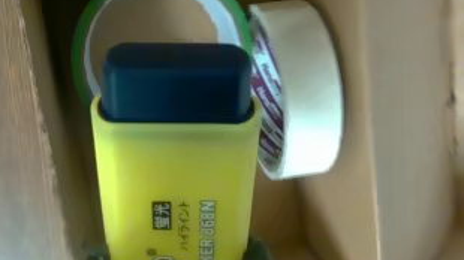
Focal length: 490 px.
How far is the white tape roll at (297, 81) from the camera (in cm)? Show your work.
Real size ≈ 8.4 cm
Edges: (289, 0), (305, 174)
Size in the image = √((305 - 289)² + (174 - 0)²) = 175 px
Depth = focal length × real size / size in the image = 490 × 8.4 / 175 = 23.5 cm
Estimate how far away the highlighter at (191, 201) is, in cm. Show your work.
Real size ≈ 2.4 cm
Edges: (102, 201), (250, 201)
Size in the image = 250 - 102 = 148 px
Depth = focal length × real size / size in the image = 490 × 2.4 / 148 = 7.9 cm
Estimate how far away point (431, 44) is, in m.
0.268
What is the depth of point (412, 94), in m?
0.248
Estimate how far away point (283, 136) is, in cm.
22.5
